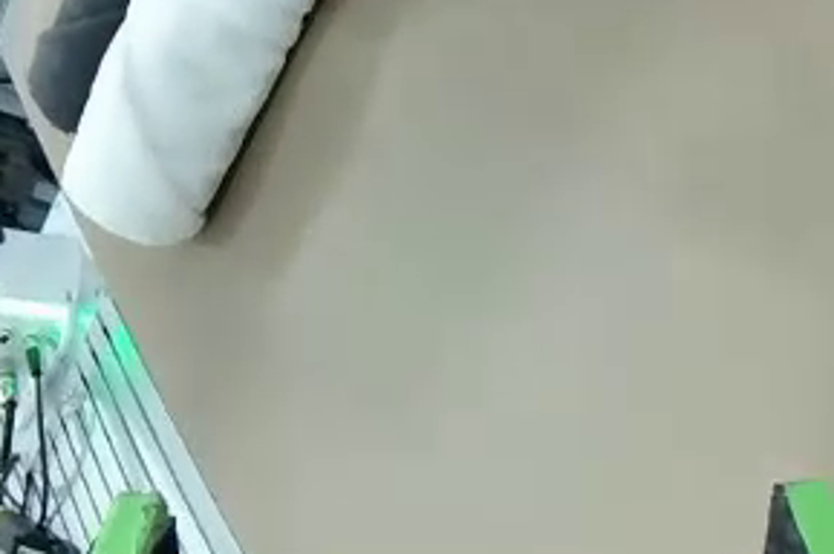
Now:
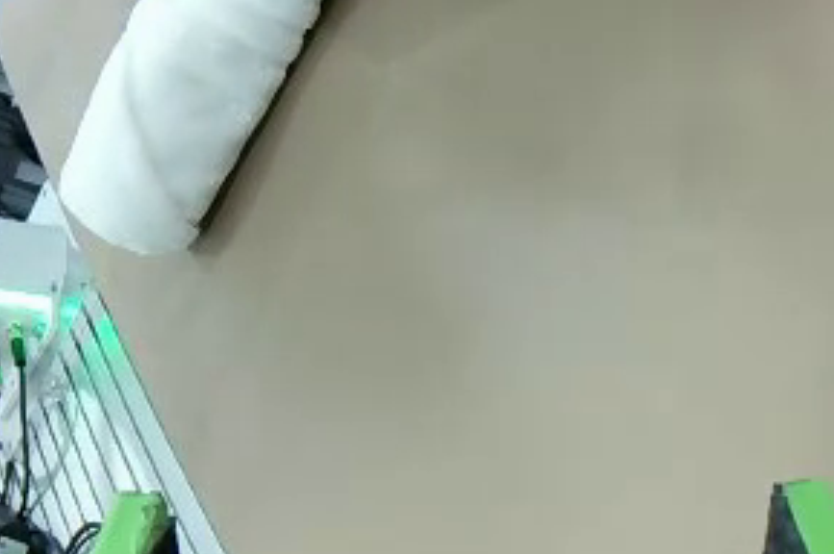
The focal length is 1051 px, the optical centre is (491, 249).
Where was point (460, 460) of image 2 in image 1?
[465, 431]
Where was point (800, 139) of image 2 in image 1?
[797, 84]
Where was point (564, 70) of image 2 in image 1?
[558, 34]
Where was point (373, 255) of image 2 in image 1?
[374, 232]
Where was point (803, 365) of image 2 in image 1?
[808, 311]
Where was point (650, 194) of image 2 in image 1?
[648, 150]
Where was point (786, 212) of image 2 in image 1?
[785, 157]
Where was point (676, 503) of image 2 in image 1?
[684, 461]
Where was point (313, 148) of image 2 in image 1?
[313, 131]
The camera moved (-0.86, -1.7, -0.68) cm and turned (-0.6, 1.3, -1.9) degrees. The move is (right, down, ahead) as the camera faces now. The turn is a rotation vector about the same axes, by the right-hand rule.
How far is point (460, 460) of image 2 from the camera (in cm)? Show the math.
Same point in image 1: (465, 431)
Lens distortion: small
With the camera's turn undone = (465, 431) rotated by (0.6, -1.3, 1.9) degrees = (435, 418)
Shift in y = 418 - 460 = -42 px
Pixels from centre = 418 - 249 = 169 px
Depth = (focal length * move down - pixels from centre * move ahead) / shift = (1051 * (-1.7) - 169 * (-0.68)) / (-42) = (-1786.7 - (-114.92)) / (-42) = -1671.78 / (-42) = 39.8 cm
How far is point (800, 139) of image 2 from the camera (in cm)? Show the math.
Same point in image 1: (797, 84)
Lens distortion: too large to triangulate
Depth: about 32.4 cm
